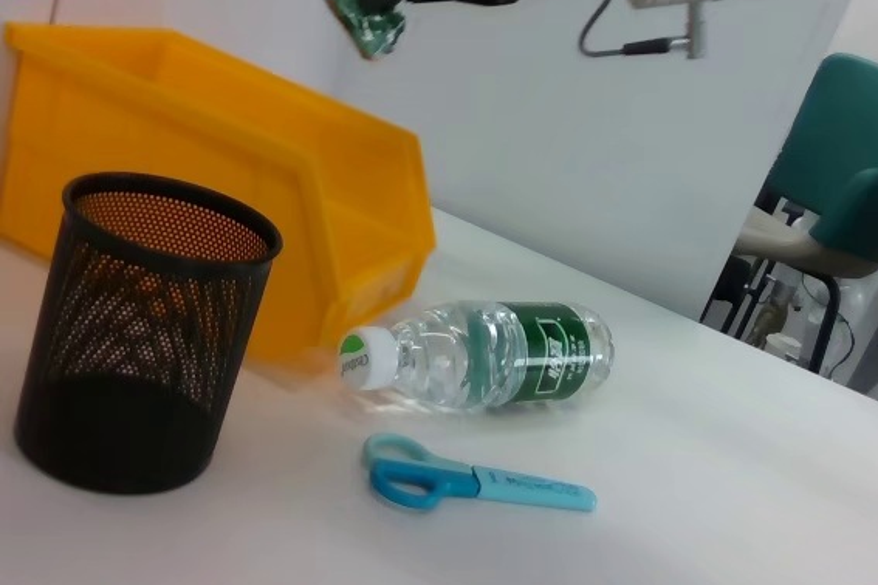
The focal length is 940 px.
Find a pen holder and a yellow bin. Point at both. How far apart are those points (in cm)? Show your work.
Pen holder: pixel (132, 325), depth ≈ 34.7 cm
Yellow bin: pixel (234, 172), depth ≈ 46.7 cm
Difference across the image ≈ 6.7 cm
Depth difference = 46.7 - 34.7 = 12.0 cm
Distance = √(difference across the image² + depth difference²) = √(6.7² + 12.0²) = 13.7 cm
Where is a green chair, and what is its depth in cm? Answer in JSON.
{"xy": [867, 194], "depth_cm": 133.1}
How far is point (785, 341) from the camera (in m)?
2.273
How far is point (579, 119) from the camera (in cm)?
86.4
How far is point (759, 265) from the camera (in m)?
2.656
